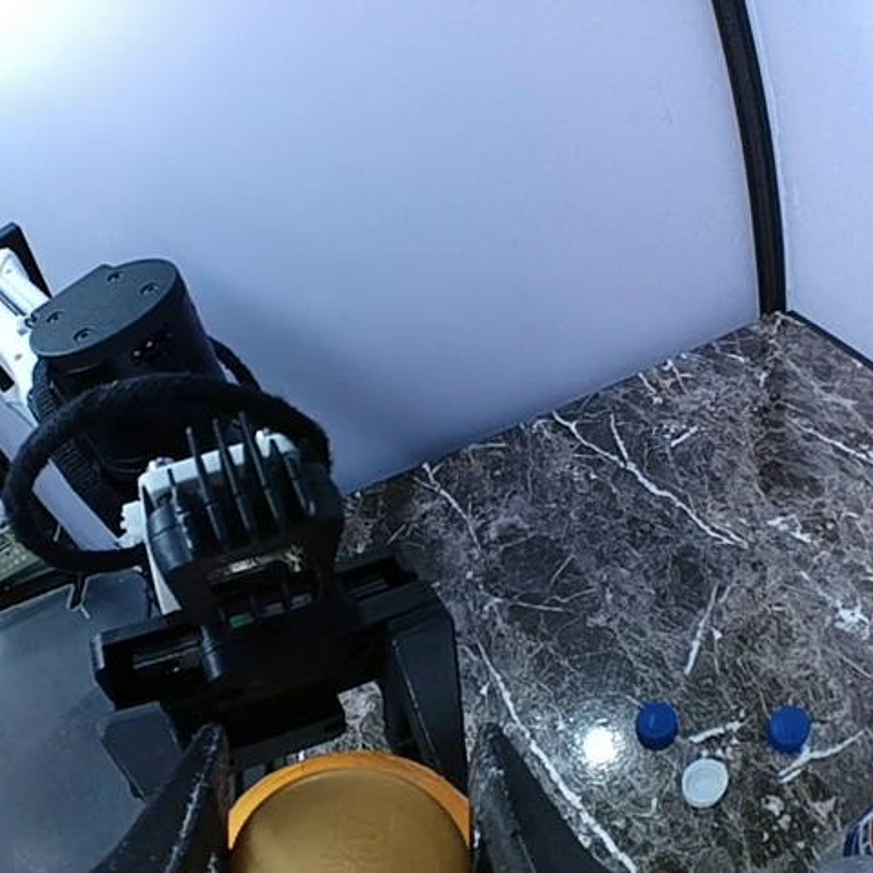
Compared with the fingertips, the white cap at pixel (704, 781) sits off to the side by 23 cm to the right.
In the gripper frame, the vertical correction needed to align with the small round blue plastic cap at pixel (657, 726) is 25 cm down.
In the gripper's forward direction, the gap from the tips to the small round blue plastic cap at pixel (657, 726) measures 18 cm.
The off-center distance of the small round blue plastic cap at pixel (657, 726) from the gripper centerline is 21 cm to the right.
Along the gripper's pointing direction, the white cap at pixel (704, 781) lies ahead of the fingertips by 13 cm.
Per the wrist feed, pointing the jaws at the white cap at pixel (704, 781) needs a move down.
